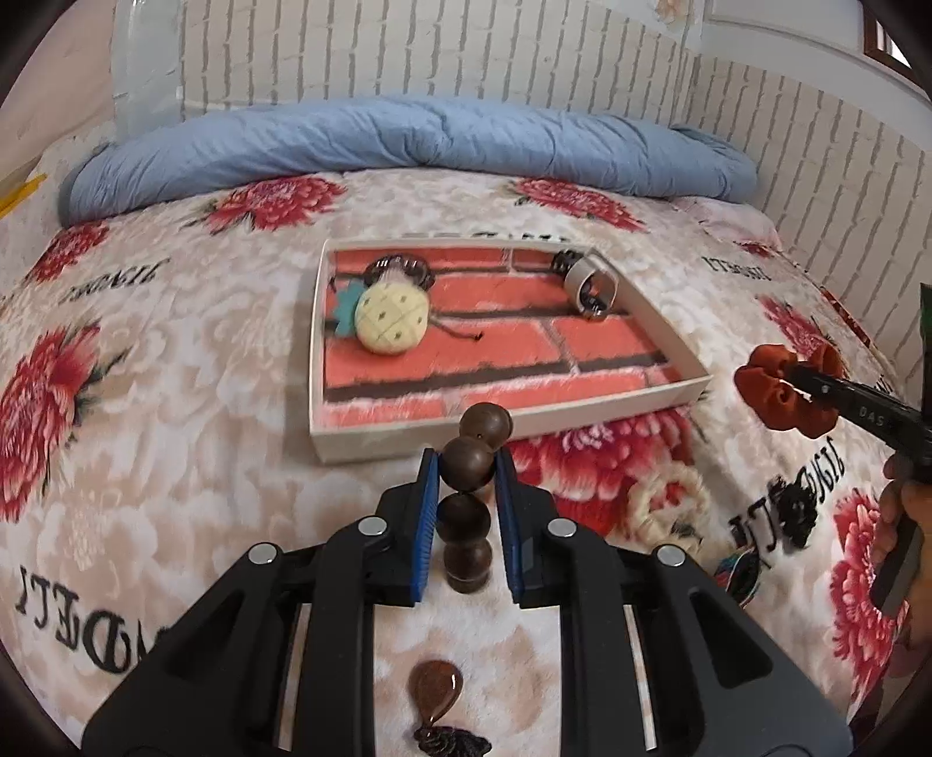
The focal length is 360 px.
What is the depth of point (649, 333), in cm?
35.3
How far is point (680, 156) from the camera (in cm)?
71.9
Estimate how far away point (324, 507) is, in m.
0.191
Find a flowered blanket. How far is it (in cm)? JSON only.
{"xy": [215, 379], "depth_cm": 23.7}
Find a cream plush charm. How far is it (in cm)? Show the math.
Pixel: (393, 311)
Edge pixels: (354, 311), (428, 321)
Size in the image = √((428 − 354)² + (321 − 311)²) = 75 px
True size ≈ 5.7 cm
Distance from the camera = focal length × true size ÷ size in the image = 360 × 5.7 ÷ 75 = 27.4 cm
